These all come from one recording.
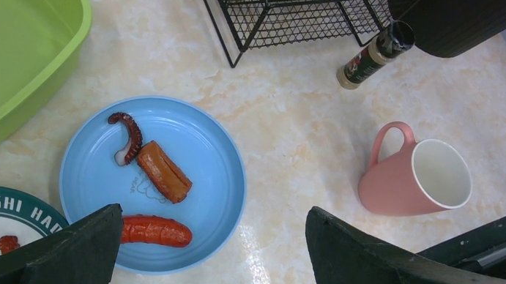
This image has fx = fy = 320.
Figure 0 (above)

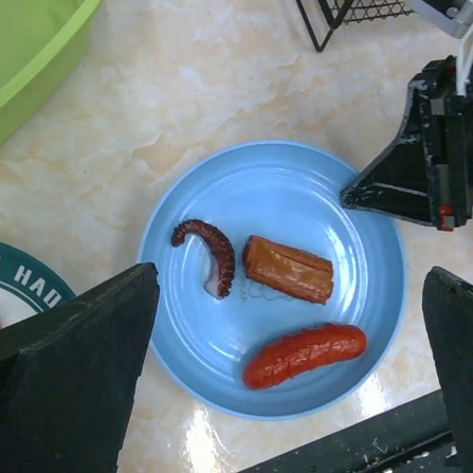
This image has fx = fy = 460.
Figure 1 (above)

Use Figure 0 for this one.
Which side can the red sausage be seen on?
left

